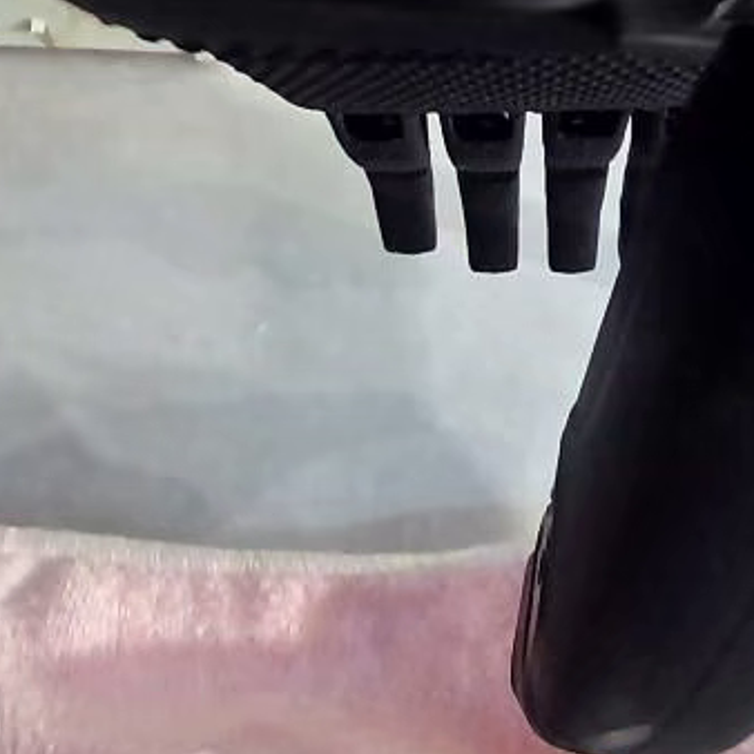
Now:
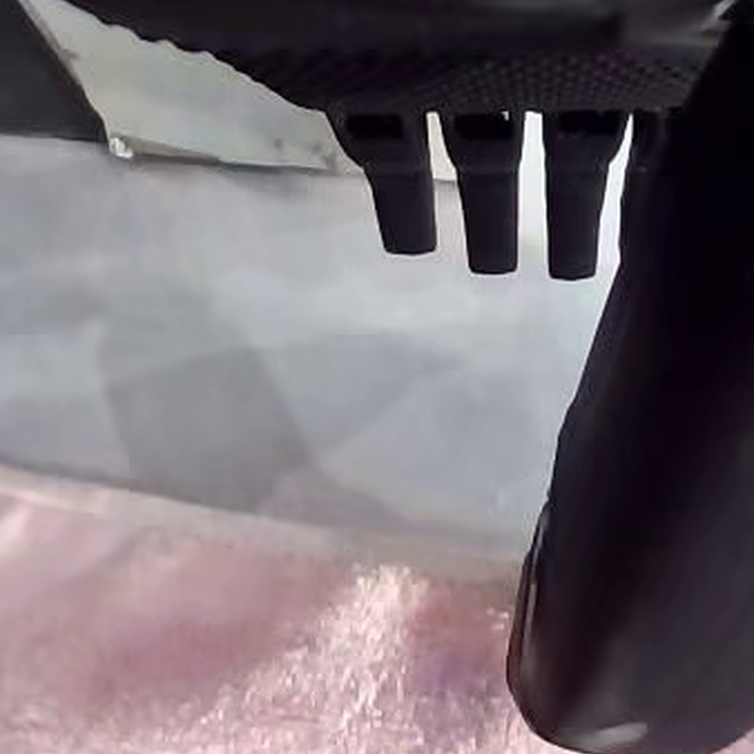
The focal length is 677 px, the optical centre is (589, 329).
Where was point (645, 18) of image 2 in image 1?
on the gripper
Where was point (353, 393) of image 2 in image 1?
[128, 279]
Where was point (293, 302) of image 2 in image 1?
[47, 202]
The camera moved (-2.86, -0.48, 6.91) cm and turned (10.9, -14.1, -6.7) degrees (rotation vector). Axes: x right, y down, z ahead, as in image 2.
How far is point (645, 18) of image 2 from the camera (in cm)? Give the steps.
In image 1: it moves with the camera, so can't triangulate
Estimated depth ≈ 5.3 cm
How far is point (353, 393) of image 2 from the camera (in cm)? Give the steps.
In image 1: (128, 279)
Lens distortion: small
With the camera's turn undone = (128, 279) rotated by (-10.9, 14.1, 6.7) degrees = (342, 369)
Parallax in y = 369 - 393 = -24 px
Pixels from centre = 369 - 329 = 40 px
Depth = (focal length × move down - pixels from centre × move ahead) / parallax = (677 × (-0.48) - 40 × 6.91) / (-24) = (-324.96 - 276.4) / (-24) = -601.36 / (-24) = 25.1 cm
